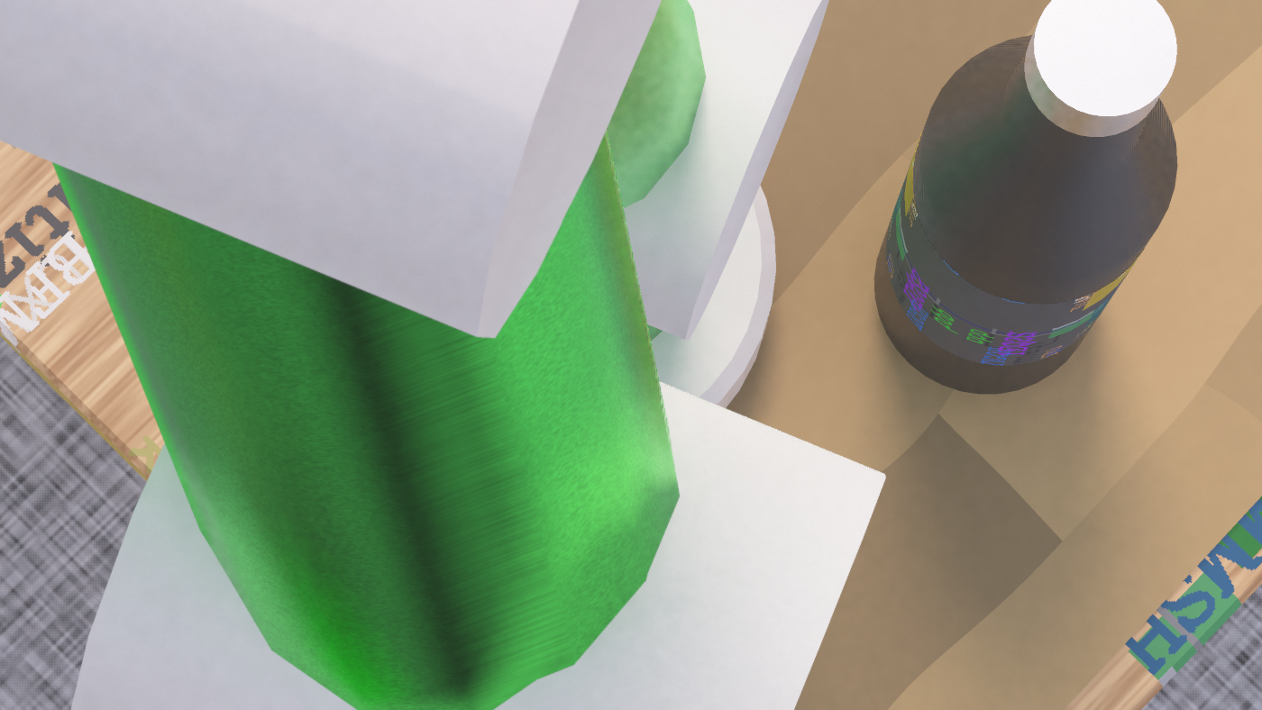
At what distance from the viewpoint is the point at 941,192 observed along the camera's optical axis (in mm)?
868

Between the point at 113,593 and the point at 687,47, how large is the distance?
0.770ft

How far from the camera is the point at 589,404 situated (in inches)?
18.07

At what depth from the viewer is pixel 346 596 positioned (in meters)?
0.471

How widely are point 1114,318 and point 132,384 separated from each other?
264mm

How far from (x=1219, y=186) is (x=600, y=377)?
585 mm

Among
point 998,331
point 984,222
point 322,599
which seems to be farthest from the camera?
point 998,331

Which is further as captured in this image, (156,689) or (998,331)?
(998,331)

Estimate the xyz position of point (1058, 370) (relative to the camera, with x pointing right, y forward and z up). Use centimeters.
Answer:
(11.5, 100.7, -0.4)

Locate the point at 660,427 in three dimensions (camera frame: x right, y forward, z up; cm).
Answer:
(0.4, 48.7, -0.9)

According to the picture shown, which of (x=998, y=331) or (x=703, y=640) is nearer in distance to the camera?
(x=703, y=640)

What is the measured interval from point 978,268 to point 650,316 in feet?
0.362

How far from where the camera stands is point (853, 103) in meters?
1.021

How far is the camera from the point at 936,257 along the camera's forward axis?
2.946 feet

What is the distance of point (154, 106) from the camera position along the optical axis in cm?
37.6

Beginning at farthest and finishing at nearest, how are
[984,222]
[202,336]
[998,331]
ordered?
[998,331] → [984,222] → [202,336]

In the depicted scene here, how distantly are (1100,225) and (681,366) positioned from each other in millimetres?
154

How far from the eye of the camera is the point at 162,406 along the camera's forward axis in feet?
1.513

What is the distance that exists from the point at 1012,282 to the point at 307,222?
0.507 metres

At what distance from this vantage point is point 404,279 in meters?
0.387

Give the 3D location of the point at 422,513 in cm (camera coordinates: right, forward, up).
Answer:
(-2.5, 45.4, -1.9)

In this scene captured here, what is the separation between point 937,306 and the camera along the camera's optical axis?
0.934 metres
